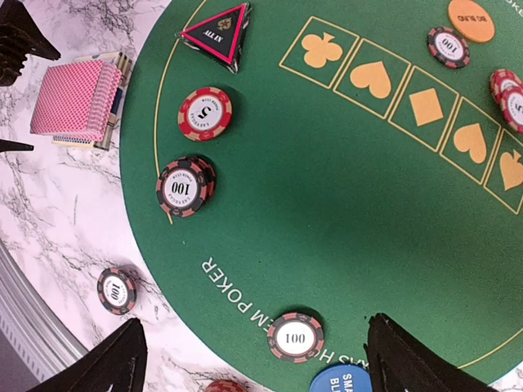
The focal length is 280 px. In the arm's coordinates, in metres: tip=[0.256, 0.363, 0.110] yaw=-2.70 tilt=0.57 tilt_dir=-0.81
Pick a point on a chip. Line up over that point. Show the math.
Chip: at (295, 336)
Where the gripper would land: (284, 280)
Error right in the image ≈ 0.009 m
Error up in the image ≈ -0.040 m
Image right, in the arm's axes = (cos(yaw), sin(yaw)) = (cos(-2.70), sin(-2.70)) = (-0.904, -0.427)
Image up, in the arm's axes = (-sin(yaw), cos(yaw)) = (0.427, -0.904)
Move = error right × image right + error up × image up = 0.009 × (-0.904, -0.427) + (-0.040) × (0.427, -0.904) = (-0.025, 0.032) m
New position = tip + move = (0.256, 0.363) + (-0.025, 0.032) = (0.231, 0.395) m
Length of the move = √((-0.025)² + 0.032²) = 0.041 m
Lined up already (within 0.02 m)? 0.041 ≥ 0.02, so no
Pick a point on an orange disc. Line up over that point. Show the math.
Orange disc: at (471, 20)
Where the gripper would land: (284, 280)
Error right in the image ≈ 0.179 m
Error up in the image ≈ 0.211 m
Image right, in the arm's axes = (cos(yaw), sin(yaw)) = (cos(-2.70), sin(-2.70)) = (-0.904, -0.427)
Image up, in the arm's axes = (-sin(yaw), cos(yaw)) = (0.427, -0.904)
Move = error right × image right + error up × image up = 0.179 × (-0.904, -0.427) + 0.211 × (0.427, -0.904) = (-0.072, -0.267) m
New position = tip + move = (0.256, 0.363) + (-0.072, -0.267) = (0.184, 0.096) m
Length of the move = √((-0.072)² + (-0.267)²) = 0.277 m
Lined up already (within 0.02 m)? 0.277 ≥ 0.02, so no
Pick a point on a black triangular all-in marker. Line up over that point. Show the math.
Black triangular all-in marker: at (218, 36)
Where the gripper would land: (284, 280)
Error right in the image ≈ -0.045 m
Error up in the image ≈ 0.186 m
Image right, in the arm's axes = (cos(yaw), sin(yaw)) = (cos(-2.70), sin(-2.70)) = (-0.904, -0.427)
Image up, in the arm's axes = (-sin(yaw), cos(yaw)) = (0.427, -0.904)
Move = error right × image right + error up × image up = -0.045 × (-0.904, -0.427) + 0.186 × (0.427, -0.904) = (0.120, -0.149) m
New position = tip + move = (0.256, 0.363) + (0.120, -0.149) = (0.376, 0.214) m
Length of the move = √(0.120² + (-0.149)²) = 0.191 m
Lined up already (within 0.02 m)? 0.191 ≥ 0.02, so no
